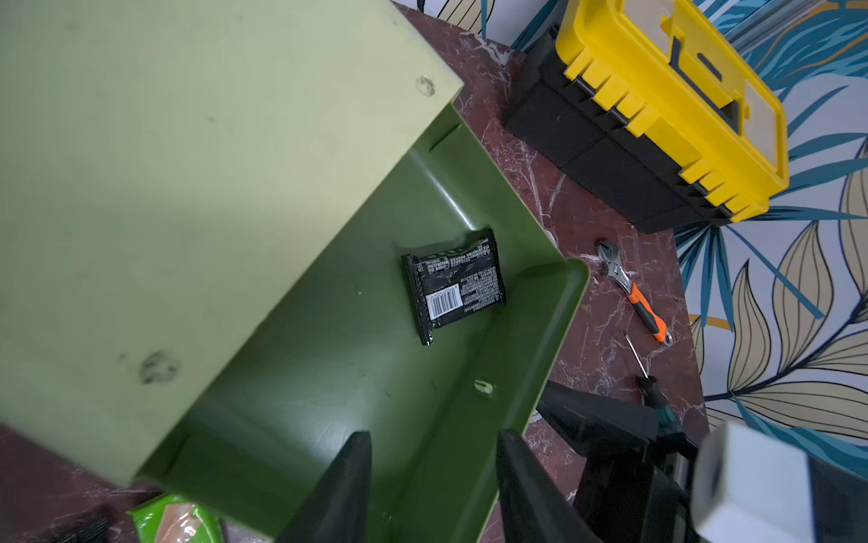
hey, in this photo is the yellow toolbox at 640,85 on the left or right side of the bright green packet at 146,515?
Options: right | left
right
The yellow toolbox at 640,85 is staying where it is; to get the bright green packet at 146,515 there, must it go farther from the camera or closer to it?
Options: closer | farther
farther
To get to the yellow toolbox at 640,85, does the bright green packet at 146,515 need to travel up or down in the frame?
Options: up | down
up
